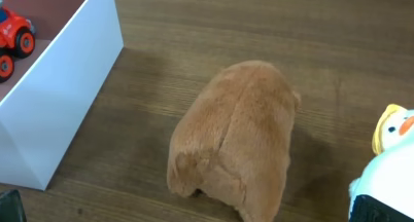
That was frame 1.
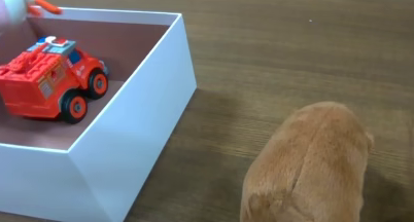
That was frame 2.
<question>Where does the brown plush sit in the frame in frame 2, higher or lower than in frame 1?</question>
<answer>Lower.</answer>
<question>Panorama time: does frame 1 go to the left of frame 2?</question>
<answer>No.</answer>
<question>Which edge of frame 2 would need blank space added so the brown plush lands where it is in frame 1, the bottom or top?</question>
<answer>Bottom.</answer>
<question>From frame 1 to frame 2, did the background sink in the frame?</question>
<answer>Yes.</answer>
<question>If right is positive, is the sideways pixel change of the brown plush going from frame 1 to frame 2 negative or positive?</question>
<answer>Positive.</answer>
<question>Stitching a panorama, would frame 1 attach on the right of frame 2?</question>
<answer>Yes.</answer>
